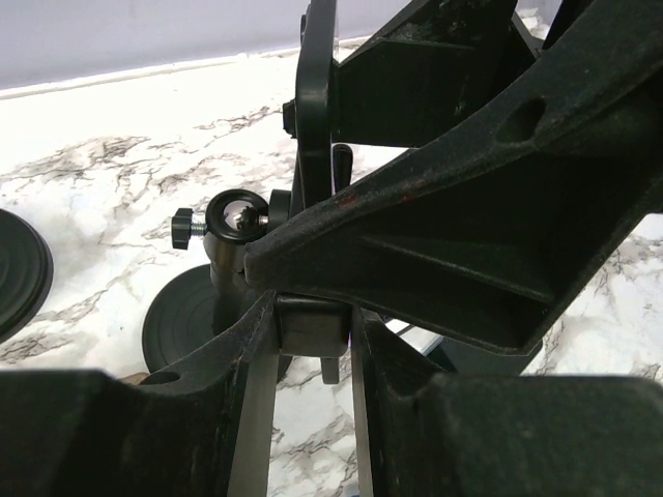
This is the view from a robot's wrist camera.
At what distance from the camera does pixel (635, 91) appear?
It's 6.2 cm away.
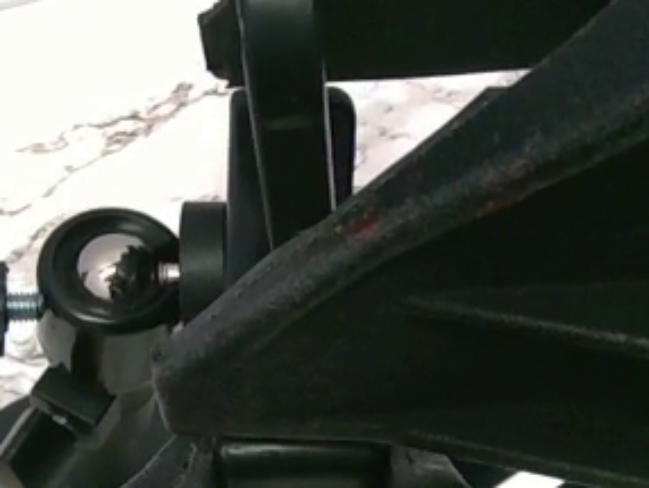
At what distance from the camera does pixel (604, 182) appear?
It's 8.7 cm away.
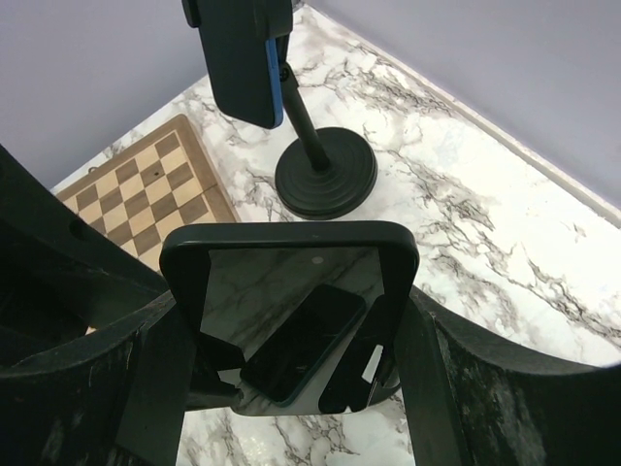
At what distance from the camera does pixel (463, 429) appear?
It's 7.3 cm away.
